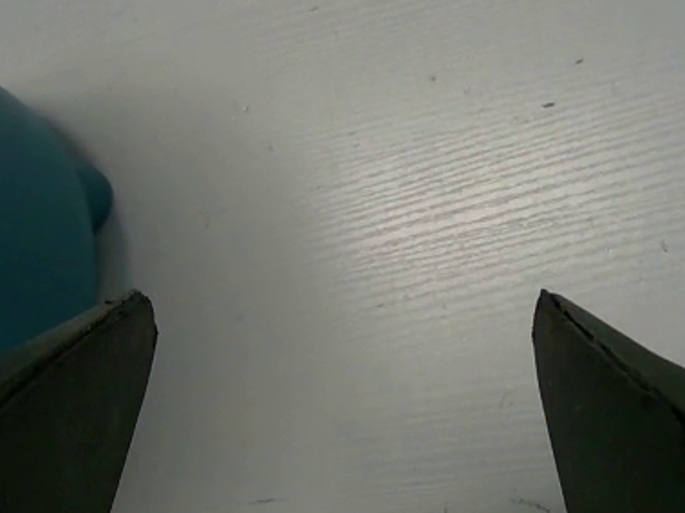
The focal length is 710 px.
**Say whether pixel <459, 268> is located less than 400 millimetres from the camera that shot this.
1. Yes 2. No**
1

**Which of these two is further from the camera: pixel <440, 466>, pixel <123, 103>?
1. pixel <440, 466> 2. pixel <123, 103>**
2

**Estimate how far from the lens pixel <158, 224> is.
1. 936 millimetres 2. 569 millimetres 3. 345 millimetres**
3

